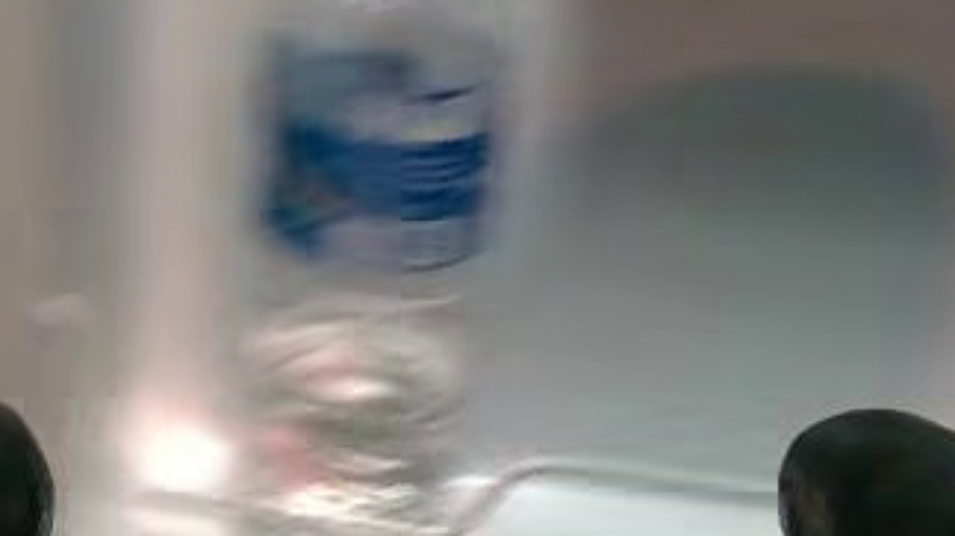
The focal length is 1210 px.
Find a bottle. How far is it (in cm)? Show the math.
Pixel: (381, 83)
Endpoints: (266, 144), (489, 163)
Apparent size = √((489 - 266)² + (163 - 144)²) = 224 px
Physical size ≈ 5.8 cm
Distance = focal length · physical size / apparent size = 1210 · 5.8 / 224 = 31.3 cm
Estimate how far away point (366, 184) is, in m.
0.308
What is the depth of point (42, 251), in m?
0.349
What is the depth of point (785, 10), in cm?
29.7
